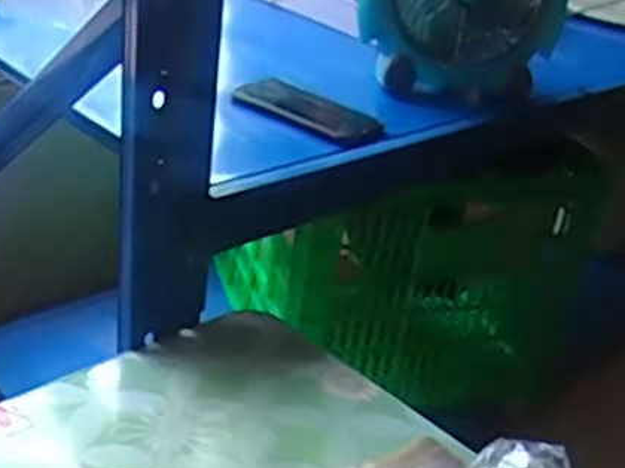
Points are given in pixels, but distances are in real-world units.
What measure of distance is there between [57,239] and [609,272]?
92.7 centimetres

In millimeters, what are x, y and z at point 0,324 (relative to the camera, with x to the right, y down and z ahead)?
(-459, 134, 1290)

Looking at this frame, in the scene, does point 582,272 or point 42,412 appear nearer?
point 42,412

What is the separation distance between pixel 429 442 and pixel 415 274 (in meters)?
0.528

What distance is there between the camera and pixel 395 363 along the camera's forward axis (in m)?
1.223

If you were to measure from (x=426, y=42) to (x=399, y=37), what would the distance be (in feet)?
0.102

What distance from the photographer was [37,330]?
4.265 ft

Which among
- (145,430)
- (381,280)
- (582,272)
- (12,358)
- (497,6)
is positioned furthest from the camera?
(582,272)

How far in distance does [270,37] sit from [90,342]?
1.713 ft

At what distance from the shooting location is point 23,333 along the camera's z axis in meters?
1.296

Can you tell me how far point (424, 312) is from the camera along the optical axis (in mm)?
1272

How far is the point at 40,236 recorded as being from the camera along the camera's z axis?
4.028 feet

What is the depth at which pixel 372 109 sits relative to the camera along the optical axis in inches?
39.47

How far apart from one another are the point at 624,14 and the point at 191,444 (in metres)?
1.057

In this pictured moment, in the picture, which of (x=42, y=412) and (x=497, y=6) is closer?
(x=42, y=412)

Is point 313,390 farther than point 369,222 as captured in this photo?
No

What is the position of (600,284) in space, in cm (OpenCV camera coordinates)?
(50.0, 8.8, 154.3)

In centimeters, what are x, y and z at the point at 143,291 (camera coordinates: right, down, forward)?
(-14.5, 5.0, 75.7)

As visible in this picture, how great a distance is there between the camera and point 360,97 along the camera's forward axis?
103.5 cm

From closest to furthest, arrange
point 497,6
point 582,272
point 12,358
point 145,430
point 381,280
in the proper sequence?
point 145,430 < point 497,6 < point 381,280 < point 12,358 < point 582,272

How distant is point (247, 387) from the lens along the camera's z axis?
72.5cm

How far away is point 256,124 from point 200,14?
0.833 feet

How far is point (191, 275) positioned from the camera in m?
0.776
